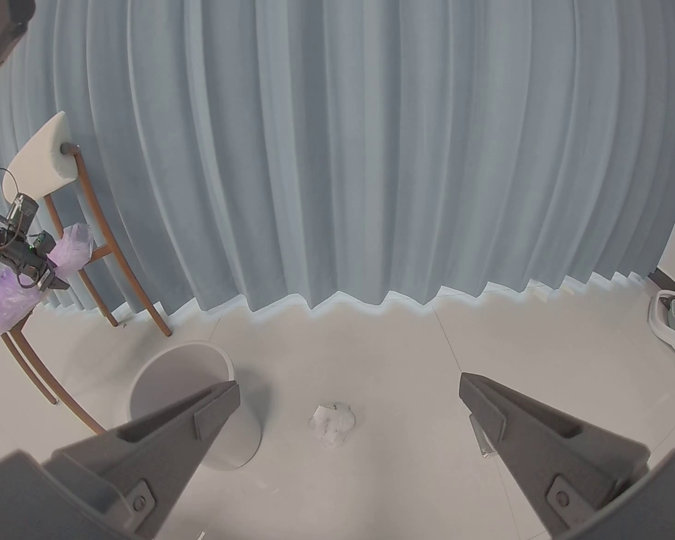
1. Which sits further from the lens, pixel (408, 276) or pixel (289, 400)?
pixel (408, 276)
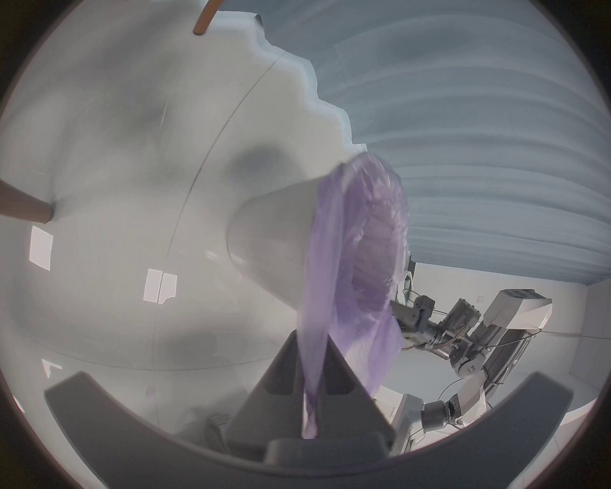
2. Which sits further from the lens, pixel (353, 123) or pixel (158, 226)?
pixel (353, 123)
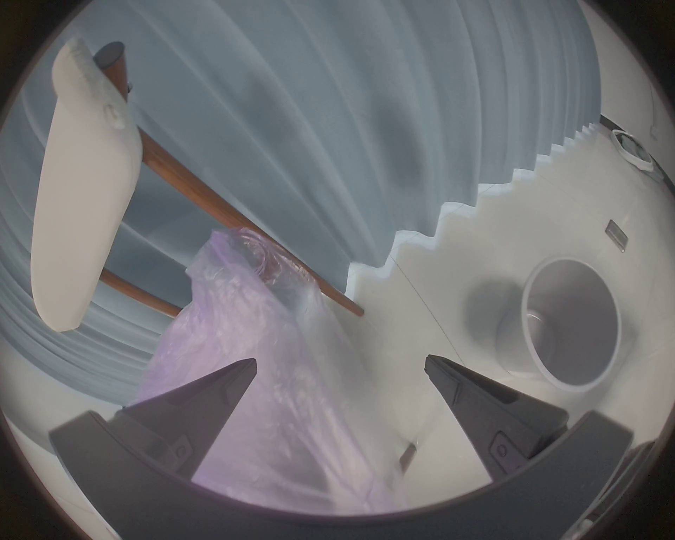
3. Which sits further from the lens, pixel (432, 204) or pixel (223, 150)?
pixel (432, 204)
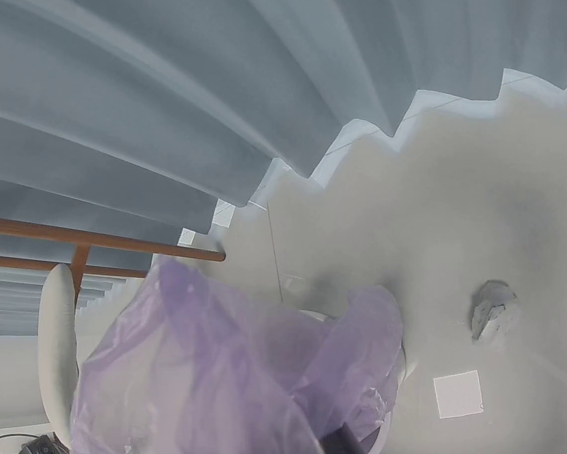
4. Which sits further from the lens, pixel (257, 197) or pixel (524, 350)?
pixel (257, 197)
